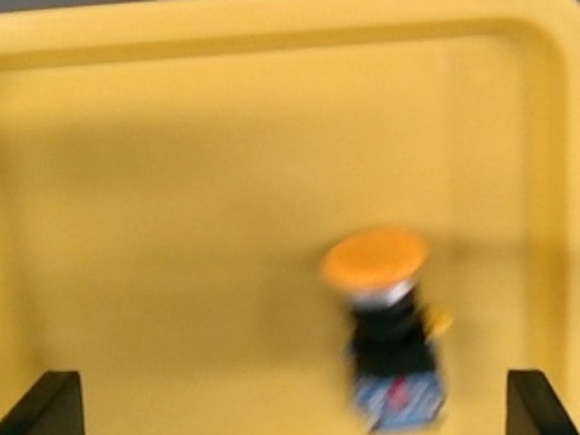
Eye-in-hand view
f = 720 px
The yellow button at (370,260) width? Tell me briefly.
Answer:
Just about 0.043 meters.
How far off is the yellow button at (370,260) from the yellow tray at (118,185)? Tell me briefly.
Answer:
Approximately 0.106 meters.
Find the depth of the yellow button at (370,260). Tell me briefly.
Answer:
0.277 meters or so.
